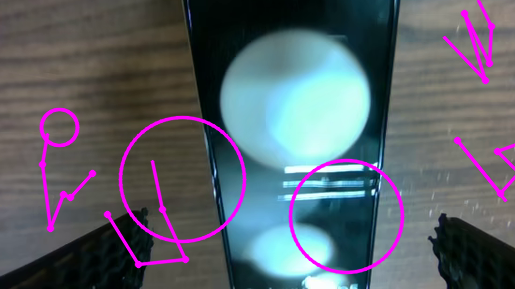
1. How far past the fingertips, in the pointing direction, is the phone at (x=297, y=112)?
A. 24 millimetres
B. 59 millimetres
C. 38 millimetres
C.
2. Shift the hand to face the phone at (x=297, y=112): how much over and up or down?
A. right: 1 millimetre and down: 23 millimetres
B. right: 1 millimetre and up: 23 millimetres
B.
